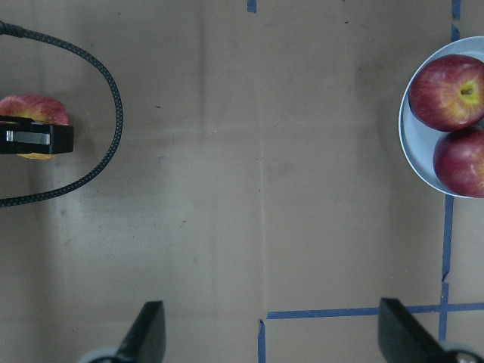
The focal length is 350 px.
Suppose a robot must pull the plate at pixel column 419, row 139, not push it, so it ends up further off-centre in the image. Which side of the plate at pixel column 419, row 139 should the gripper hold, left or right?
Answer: Right.
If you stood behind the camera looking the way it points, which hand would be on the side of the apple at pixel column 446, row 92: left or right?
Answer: Right.
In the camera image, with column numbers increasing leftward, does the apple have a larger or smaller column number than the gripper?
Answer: Smaller.
